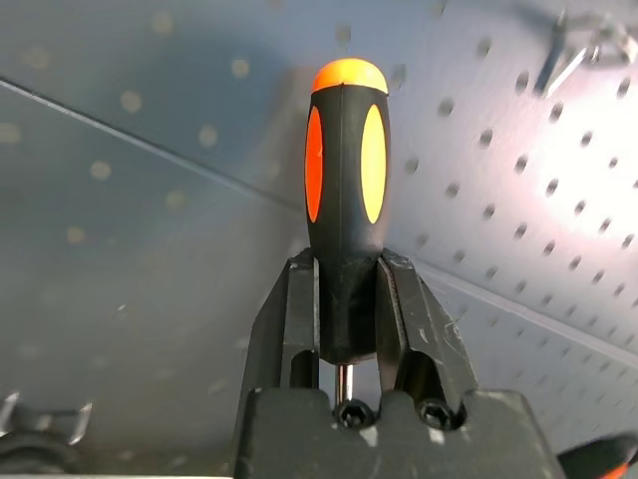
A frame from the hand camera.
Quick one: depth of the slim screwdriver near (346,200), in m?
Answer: Maybe 0.107 m.
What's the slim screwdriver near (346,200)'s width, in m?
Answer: I'd estimate 0.022 m.
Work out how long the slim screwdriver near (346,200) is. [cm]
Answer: Around 8.5 cm, longest side.
